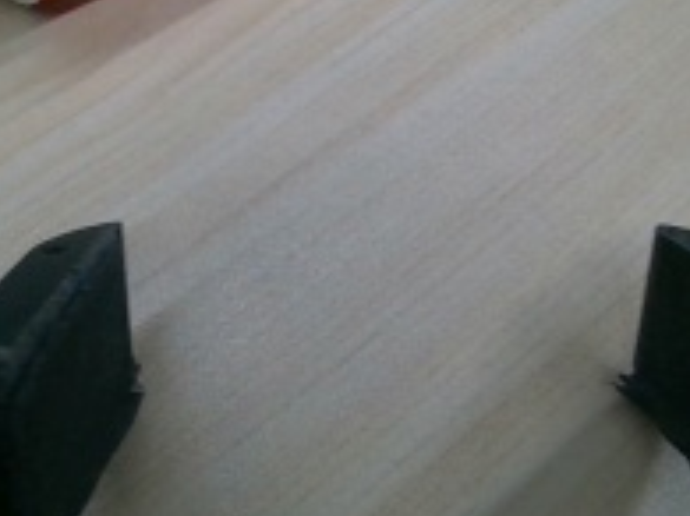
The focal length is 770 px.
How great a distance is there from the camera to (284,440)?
0.350 feet

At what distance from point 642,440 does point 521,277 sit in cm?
2.8

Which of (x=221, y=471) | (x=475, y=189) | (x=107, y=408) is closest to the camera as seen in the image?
(x=107, y=408)

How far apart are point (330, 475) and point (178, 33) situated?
0.265 ft

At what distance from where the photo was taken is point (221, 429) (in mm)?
107

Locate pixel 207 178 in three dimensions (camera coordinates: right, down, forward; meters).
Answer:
(-0.022, -0.013, 0.123)

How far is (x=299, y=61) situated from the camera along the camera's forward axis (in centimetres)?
13.4

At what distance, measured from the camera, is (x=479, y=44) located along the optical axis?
0.451 feet

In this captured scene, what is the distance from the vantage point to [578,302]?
11.7 centimetres

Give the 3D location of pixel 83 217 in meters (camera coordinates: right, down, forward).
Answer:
(-0.041, -0.006, 0.118)

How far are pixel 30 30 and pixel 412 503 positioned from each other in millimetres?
103

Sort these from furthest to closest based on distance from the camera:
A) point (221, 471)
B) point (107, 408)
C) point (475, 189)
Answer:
point (475, 189) > point (221, 471) > point (107, 408)

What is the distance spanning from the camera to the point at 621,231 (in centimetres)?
12.3

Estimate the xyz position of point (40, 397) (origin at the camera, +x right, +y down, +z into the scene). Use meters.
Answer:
(-0.027, 0.012, 0.067)

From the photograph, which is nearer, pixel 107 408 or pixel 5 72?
pixel 107 408

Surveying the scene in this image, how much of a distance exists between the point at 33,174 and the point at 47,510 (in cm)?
6.8

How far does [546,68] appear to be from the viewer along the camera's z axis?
0.446 feet

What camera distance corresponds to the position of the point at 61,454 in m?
0.072

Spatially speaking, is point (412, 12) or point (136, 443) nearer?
point (136, 443)

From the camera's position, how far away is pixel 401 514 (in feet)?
0.340

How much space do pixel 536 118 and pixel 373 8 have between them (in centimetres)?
3.6

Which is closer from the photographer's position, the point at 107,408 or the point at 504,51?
the point at 107,408
